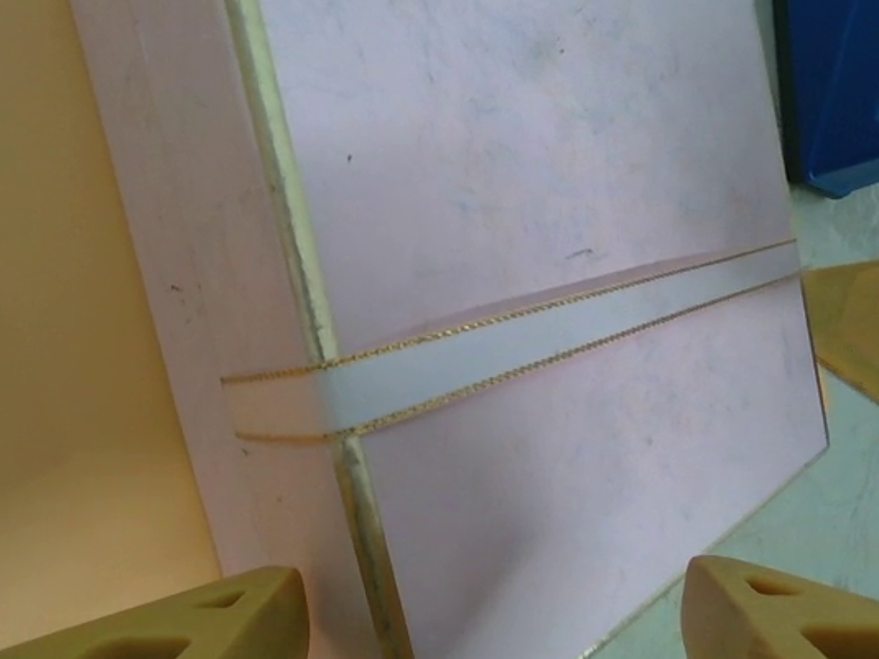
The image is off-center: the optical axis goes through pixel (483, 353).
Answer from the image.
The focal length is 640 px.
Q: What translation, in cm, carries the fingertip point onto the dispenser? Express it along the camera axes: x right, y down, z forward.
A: 18.3, -17.1, 22.2
